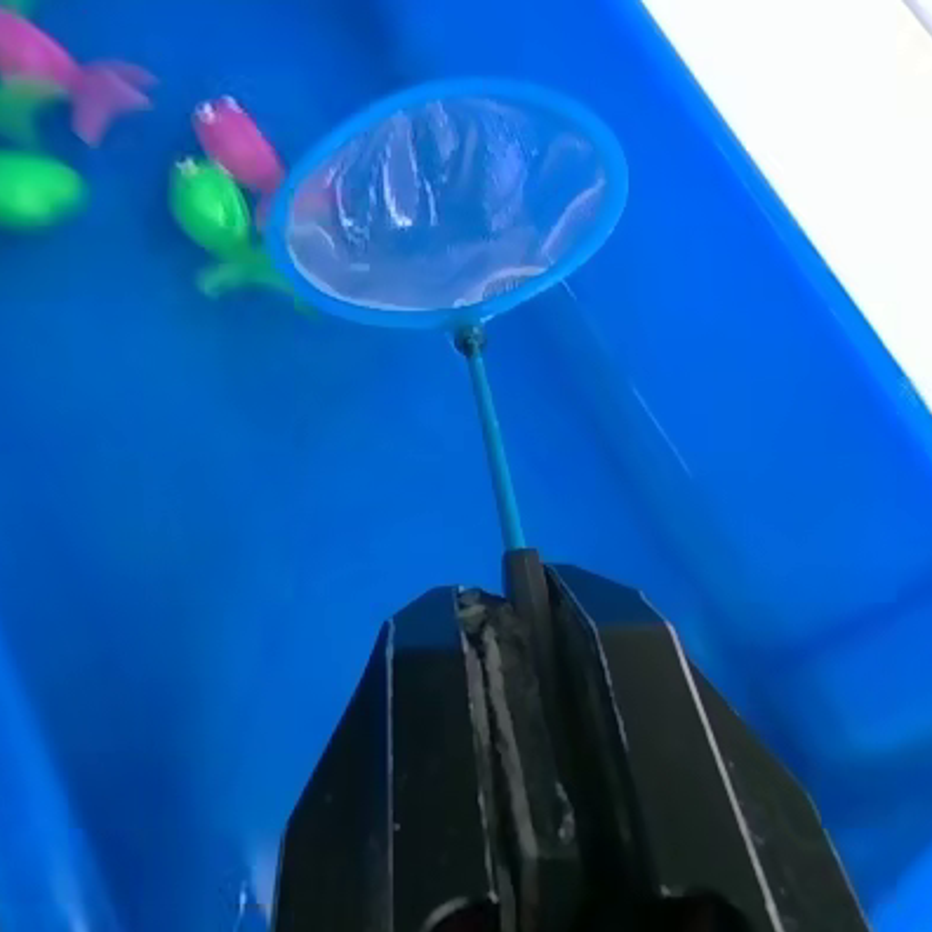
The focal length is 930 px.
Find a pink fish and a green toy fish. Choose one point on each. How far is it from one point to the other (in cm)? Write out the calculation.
Pink fish: at (102, 92), depth ≈ 20.8 cm
Green toy fish: at (205, 201), depth ≈ 20.1 cm
Difference in the image plane ≈ 3.8 cm
Depth difference = 20.8 − 20.1 = 0.7 cm
Distance = √(difference in the image plane² + depth difference²) = √(3.8² + 0.7²) = 3.9 cm
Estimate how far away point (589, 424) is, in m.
0.238
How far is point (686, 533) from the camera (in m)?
0.232
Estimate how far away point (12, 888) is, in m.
0.090
